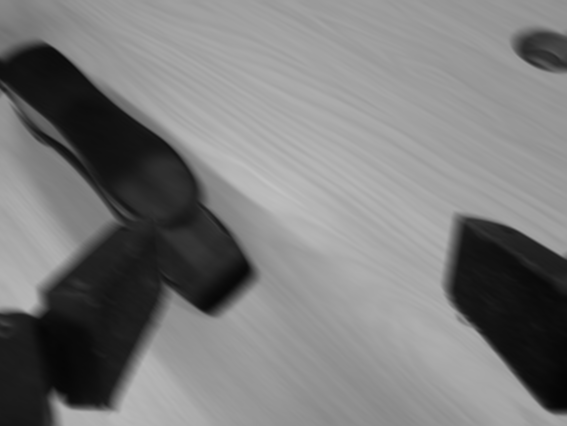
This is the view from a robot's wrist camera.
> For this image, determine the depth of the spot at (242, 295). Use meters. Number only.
0.230
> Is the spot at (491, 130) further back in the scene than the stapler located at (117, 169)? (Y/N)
Y
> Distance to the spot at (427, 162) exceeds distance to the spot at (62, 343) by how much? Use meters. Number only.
0.208
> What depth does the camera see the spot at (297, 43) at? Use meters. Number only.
0.331
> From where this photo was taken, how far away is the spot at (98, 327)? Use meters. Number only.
0.064
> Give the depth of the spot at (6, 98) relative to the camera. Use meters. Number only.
0.313
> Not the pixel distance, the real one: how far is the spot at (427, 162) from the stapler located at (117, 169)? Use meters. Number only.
0.201
